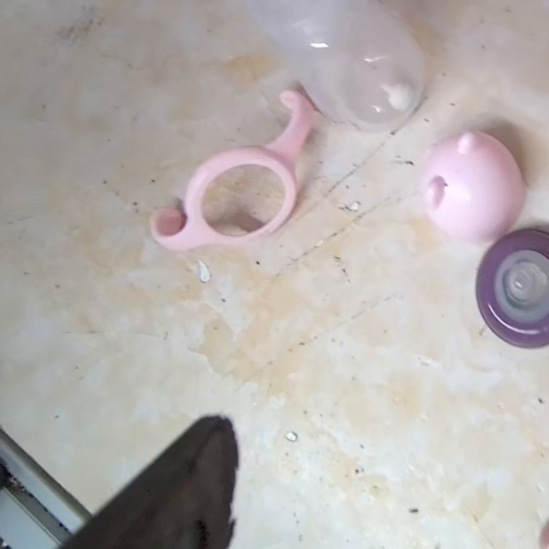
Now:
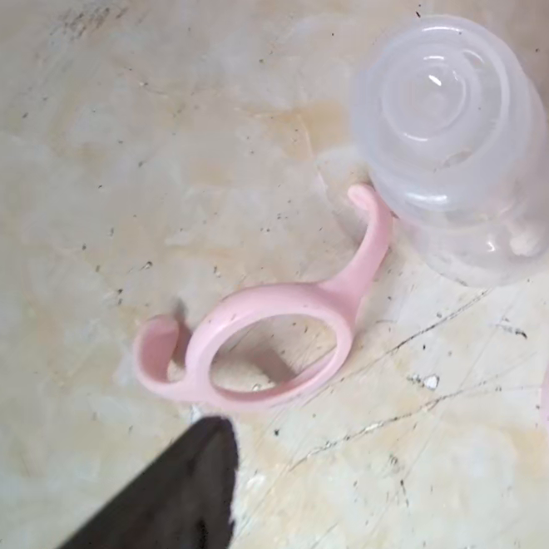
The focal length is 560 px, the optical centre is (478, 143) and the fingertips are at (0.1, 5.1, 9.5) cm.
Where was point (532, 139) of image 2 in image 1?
out of view
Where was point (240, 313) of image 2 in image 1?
[215, 166]
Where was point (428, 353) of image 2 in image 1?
[350, 189]
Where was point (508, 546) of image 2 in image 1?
[416, 288]
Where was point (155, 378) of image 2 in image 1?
[167, 235]
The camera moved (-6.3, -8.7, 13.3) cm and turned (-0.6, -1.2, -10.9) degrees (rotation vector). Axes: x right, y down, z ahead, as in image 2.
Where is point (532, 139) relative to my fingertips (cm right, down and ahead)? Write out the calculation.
Same point in image 1: out of view, so can't triangulate
Depth by eye ≈ 17.2 cm
Right of the camera = (x − centre x) × depth ÷ focal length = (532 − 478) × 17.2 ÷ 560 = 1.7 cm
Down from the camera = (y − centre y) × depth ÷ focal length = (139 − 143) × 17.2 ÷ 560 = -0.1 cm
From the fingertips = (right, down, depth) − fingertips = (1.7, -0.1, 17.2) − (0.1, 5.1, 9.5) = (1.6, -5.2, 7.7) cm
If I closed now, would that point be between the fingertips? no
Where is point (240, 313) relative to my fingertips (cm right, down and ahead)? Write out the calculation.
Same point in image 1: (215, 166)
Lens distortion: small
Without the rotation = (215, 166) rotated by (0.6, 1.2, 10.9) degrees = (230, 111)
Parallax in y = 111 − 313 = -202 px
Pixels from centre = 111 − 143 = -32 px
Depth = (focal length × move down − pixels from centre × move ahead) ÷ parallax = (560 × (-8.7) − (-32) × 13.3) ÷ (-202) = (-4872 − (-425.6)) ÷ (-202) = -4446.4 ÷ (-202) = 22.0 cm
Right of the camera ≈ -9.4 cm
Down from the camera ≈ 6.2 cm
From the fingertips = (right, down, depth) − fingertips = (-9.4, 6.2, 22.0) − (0.1, 5.1, 9.5) = (-9.5, 1.1, 12.5) cm
If I closed now, would that point be between the fingertips? no
